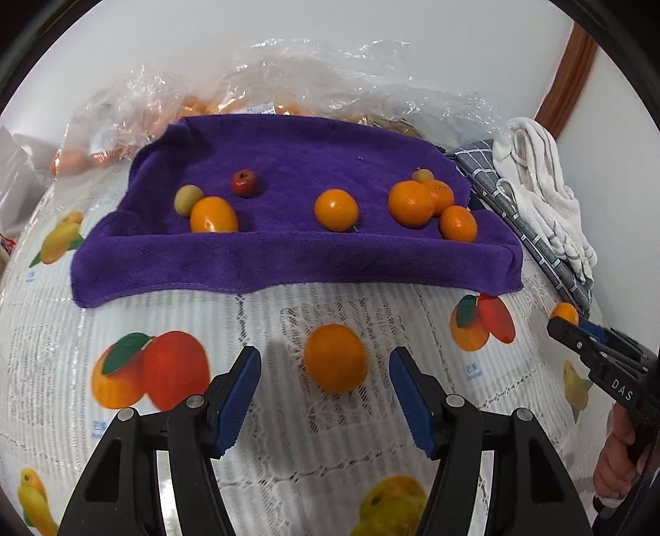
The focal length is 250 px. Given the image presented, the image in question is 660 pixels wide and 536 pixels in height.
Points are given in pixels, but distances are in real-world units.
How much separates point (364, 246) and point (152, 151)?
20.1cm

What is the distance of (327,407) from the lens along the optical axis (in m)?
0.12

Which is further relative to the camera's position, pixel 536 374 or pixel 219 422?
pixel 536 374

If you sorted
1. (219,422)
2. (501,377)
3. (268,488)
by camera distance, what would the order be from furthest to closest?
(501,377)
(268,488)
(219,422)

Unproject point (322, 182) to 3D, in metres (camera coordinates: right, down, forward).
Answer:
(-0.003, -0.099, 0.228)

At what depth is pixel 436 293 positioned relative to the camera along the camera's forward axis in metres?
0.18

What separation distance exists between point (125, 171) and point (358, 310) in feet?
0.94

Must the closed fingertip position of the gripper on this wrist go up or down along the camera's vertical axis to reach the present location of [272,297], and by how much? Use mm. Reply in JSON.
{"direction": "up", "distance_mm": 28}

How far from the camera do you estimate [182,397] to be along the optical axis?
0.360 ft

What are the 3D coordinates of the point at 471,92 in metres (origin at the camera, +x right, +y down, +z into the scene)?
(0.241, -0.321, 0.276)

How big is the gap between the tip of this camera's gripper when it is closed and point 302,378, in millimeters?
20

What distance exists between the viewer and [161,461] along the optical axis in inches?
3.39

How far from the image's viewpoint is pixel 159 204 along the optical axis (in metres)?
0.16

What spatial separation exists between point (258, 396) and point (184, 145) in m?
0.24

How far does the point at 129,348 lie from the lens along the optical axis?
11.4 cm

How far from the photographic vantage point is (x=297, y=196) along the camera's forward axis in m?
0.21

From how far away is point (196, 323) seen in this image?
135 mm

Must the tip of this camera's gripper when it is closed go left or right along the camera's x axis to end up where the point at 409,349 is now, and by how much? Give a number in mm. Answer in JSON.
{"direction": "right", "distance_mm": 54}

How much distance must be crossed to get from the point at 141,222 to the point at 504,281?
0.30m

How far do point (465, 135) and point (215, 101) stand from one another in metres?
0.38

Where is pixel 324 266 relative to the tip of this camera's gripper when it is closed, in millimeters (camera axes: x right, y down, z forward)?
(-1, -47, 24)

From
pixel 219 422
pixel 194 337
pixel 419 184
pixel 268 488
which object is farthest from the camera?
pixel 419 184

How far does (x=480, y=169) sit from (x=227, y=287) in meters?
0.37

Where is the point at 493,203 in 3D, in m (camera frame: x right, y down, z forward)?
(0.240, -0.118, 0.293)

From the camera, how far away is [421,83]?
0.26 meters

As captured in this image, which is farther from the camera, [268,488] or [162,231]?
[162,231]

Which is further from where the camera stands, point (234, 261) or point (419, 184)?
point (419, 184)
